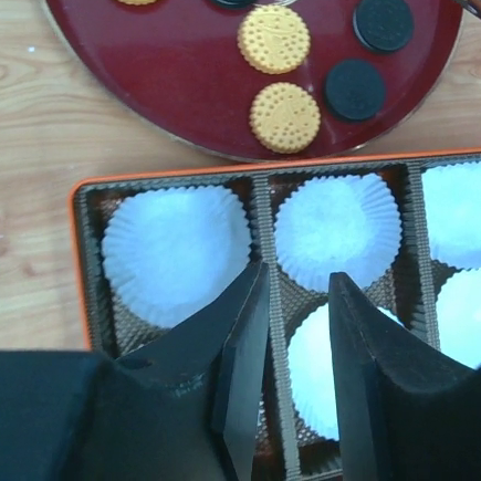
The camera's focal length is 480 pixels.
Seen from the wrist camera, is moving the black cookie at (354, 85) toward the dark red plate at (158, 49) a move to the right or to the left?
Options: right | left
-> left
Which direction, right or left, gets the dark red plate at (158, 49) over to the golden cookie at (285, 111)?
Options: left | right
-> right
